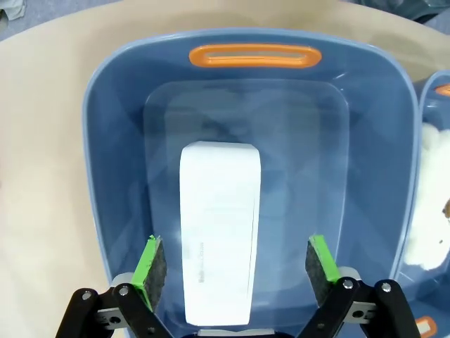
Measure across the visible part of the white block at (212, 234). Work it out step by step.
True span ≈ 4.9 cm
Edges: (181, 234), (257, 234)
Span in pixels = 257 - 181 = 76 px
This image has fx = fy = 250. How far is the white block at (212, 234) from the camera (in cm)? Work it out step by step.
Distance from the camera = focal length × true span / span in pixels = 250 × 4.9 / 76 = 16.1 cm
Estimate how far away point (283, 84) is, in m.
0.214
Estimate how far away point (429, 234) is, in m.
0.210
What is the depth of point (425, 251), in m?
0.214
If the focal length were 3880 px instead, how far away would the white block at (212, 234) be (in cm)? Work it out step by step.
Distance from the camera = focal length × true span / span in pixels = 3880 × 4.9 / 76 = 250.2 cm
